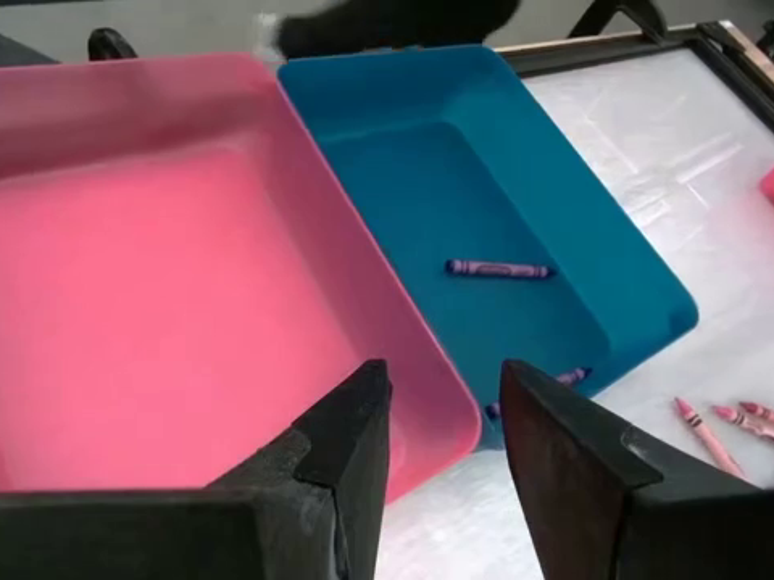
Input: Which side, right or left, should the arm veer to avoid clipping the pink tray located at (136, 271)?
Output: right
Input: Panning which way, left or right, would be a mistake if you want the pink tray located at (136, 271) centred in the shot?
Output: right
